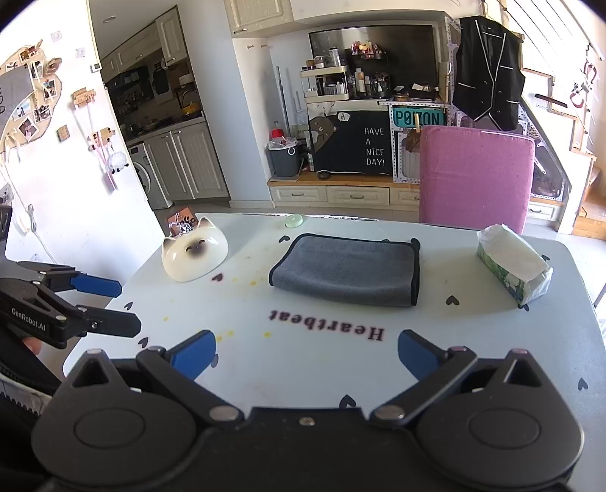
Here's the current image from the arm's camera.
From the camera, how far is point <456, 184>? Its depth is about 4.9 feet.
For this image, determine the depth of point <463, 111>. Point <463, 111> sits about 4.5 feet away.
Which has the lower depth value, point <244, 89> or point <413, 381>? Point <413, 381> is closer to the camera.
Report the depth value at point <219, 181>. That's 8.1 feet.
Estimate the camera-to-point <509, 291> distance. It's about 1.5 feet away.
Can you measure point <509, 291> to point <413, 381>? Estimated: 0.9 feet.
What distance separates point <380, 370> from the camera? Its depth is about 1.4 feet.
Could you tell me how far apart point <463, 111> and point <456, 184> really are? 1.6 feet
